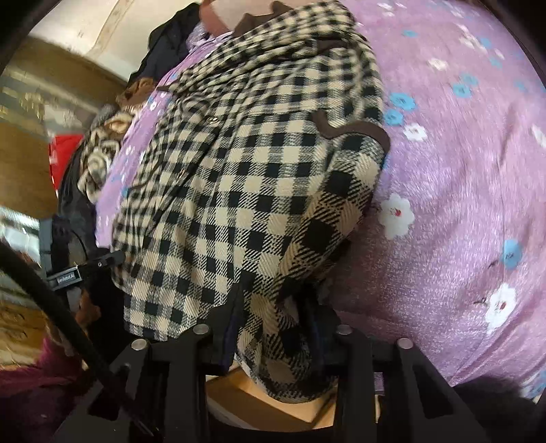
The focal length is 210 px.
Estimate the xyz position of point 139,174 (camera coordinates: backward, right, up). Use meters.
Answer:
(-0.304, -0.228, 0.105)

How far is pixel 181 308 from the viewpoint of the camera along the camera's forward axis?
6.24 inches

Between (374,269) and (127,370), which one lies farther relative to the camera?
(374,269)

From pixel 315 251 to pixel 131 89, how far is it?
87.5 cm

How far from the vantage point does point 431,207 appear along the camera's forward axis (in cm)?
9.7

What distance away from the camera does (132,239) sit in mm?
259

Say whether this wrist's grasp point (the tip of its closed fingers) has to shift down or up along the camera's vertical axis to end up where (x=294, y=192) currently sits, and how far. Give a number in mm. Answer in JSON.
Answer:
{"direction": "up", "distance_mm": 66}

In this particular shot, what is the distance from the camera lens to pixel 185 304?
160 mm

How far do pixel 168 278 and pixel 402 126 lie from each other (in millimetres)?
227

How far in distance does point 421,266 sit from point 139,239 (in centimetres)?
30.2

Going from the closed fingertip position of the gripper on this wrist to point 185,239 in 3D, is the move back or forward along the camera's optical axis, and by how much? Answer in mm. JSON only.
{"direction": "forward", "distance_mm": 49}

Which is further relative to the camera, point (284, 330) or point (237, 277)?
point (237, 277)

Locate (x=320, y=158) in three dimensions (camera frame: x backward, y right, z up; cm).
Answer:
(-13.9, 3.6, 5.4)

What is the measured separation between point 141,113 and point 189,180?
0.55m

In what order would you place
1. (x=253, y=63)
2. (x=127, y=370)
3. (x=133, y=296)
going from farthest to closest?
(x=253, y=63), (x=133, y=296), (x=127, y=370)

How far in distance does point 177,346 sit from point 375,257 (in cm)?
11.0

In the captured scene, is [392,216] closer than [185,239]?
Yes

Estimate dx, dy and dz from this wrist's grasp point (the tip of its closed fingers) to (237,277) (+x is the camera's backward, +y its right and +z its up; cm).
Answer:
(-1.7, -2.4, 0.6)

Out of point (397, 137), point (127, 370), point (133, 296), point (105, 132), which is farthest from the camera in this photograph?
point (105, 132)

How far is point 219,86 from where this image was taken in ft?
0.89

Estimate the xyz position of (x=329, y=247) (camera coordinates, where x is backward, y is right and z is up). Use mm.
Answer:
(-96, 28, -6)

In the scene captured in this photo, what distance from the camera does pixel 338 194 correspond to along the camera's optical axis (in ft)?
0.31

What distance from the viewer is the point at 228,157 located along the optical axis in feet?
0.58

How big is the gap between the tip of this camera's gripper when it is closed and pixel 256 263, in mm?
23

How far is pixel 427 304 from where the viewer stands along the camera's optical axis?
0.09 m

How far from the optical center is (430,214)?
9.7cm

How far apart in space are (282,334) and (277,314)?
0.01 m
